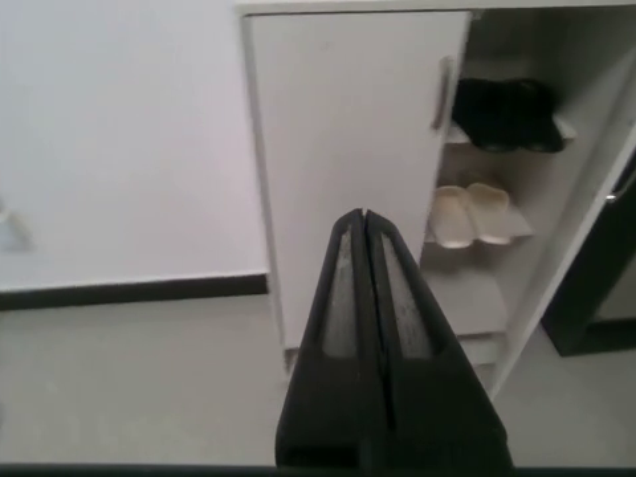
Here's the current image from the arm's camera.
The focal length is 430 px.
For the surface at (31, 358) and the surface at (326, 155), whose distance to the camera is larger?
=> surface at (31, 358)
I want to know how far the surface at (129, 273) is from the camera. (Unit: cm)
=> 115.3
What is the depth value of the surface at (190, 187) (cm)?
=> 99.3
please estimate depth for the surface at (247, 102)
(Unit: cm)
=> 53.2
